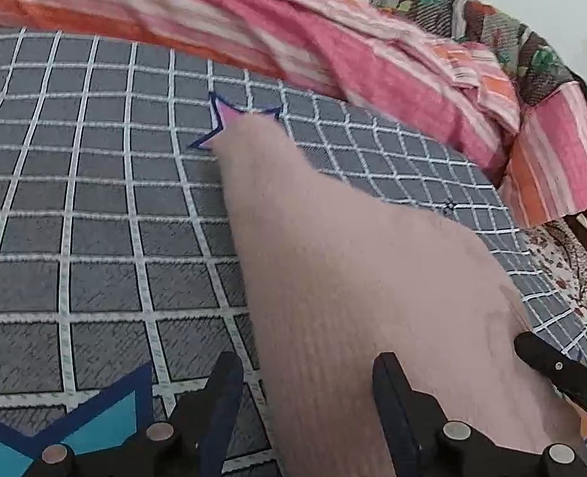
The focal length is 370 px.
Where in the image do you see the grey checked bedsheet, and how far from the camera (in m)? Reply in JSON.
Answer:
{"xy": [16, 213], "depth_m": 0.171}

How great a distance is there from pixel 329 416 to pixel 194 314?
8.8 cm

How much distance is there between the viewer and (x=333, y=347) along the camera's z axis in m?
0.142

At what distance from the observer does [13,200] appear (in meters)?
0.176

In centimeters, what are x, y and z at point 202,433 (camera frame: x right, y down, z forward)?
(-2.2, 4.5, 7.5)

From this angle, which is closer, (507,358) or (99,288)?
(99,288)

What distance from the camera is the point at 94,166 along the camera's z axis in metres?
0.233

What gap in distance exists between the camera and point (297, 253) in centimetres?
17.8

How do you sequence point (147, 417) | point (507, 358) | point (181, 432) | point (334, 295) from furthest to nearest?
point (507, 358)
point (334, 295)
point (147, 417)
point (181, 432)

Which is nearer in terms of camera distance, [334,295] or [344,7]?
[334,295]

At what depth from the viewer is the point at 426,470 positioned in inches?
2.52

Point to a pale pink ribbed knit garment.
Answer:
[373, 284]

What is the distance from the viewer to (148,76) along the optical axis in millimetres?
314

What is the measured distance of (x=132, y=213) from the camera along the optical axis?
215 mm

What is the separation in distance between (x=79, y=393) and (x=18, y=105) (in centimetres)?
26.4

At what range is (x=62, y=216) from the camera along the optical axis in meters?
0.186

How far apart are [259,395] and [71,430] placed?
0.088m

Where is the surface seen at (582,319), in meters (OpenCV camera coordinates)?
(0.416, 0.107, 0.396)

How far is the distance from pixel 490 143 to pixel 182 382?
0.631m
